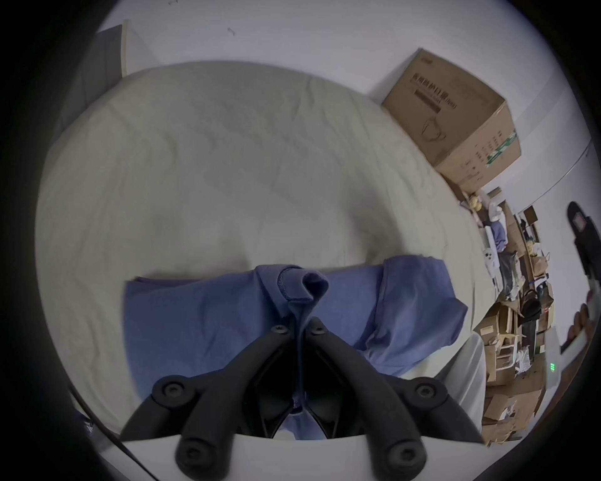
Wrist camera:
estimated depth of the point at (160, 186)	178 millimetres
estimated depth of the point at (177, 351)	112 millimetres
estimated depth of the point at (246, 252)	188 millimetres
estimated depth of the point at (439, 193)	471 millimetres
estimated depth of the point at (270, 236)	205 millimetres
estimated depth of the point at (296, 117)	344 millimetres
